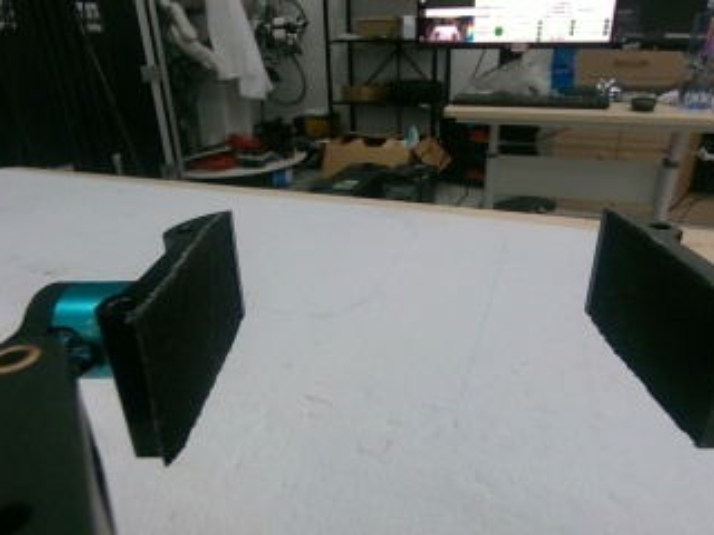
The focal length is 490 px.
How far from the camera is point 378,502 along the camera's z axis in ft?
0.554

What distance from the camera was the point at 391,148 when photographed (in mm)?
2560

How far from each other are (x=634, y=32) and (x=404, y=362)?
1628mm

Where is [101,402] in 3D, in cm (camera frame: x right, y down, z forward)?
(-11.5, 6.1, 22.2)

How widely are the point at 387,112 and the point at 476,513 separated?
3.410 meters

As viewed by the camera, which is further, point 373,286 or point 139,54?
point 139,54

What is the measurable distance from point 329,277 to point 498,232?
15.3cm

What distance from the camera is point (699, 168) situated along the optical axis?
2.192 metres

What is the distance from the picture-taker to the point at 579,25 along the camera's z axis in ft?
4.777

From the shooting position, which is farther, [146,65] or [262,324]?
[146,65]

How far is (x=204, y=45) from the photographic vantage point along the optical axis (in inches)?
103.48

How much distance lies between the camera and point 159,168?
2.260m

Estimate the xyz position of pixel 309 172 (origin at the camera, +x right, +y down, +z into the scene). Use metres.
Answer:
(-0.320, -0.641, 3.297)

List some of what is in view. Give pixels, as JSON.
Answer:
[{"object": "lit monitor", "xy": [516, 21]}]

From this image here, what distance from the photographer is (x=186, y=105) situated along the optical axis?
2834mm

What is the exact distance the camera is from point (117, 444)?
199mm

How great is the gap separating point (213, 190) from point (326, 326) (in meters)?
0.314
